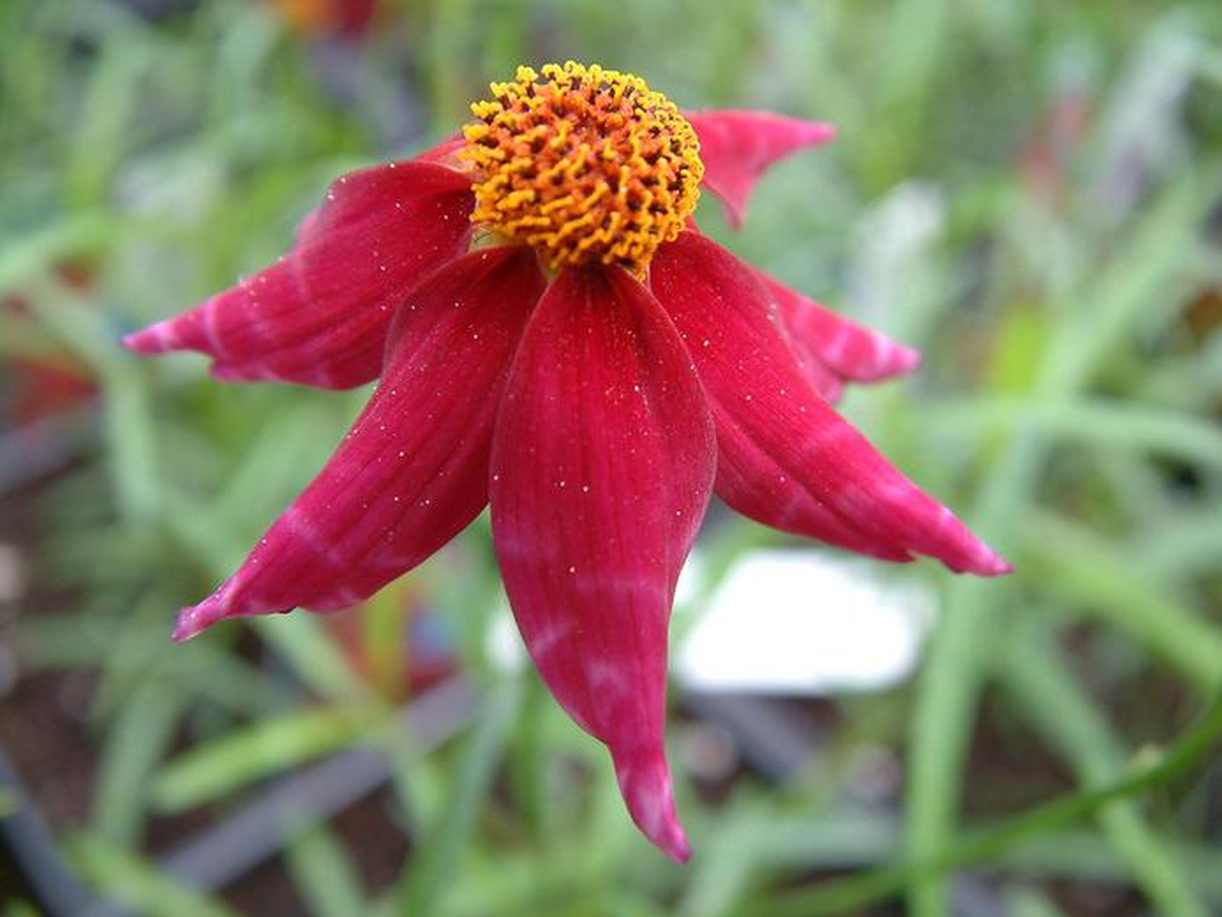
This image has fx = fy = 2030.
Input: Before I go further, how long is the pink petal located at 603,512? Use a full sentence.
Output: At full length, the pink petal located at 603,512 measures close to 3.2 cm.
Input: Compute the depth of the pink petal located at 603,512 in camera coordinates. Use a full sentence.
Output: The z-distance from the camera to the pink petal located at 603,512 is 11.1 cm.
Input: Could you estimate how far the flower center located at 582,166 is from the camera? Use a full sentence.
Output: The distance from the camera to the flower center located at 582,166 comes out to 11.6 cm.
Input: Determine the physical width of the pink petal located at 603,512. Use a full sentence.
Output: Side to side, the width of the pink petal located at 603,512 is about 1.2 cm.
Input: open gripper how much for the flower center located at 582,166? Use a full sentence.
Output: In reality, the flower center located at 582,166 is 1.4 cm wide.
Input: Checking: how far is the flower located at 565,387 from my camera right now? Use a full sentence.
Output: The flower located at 565,387 has a depth from the camera of 11.3 cm.
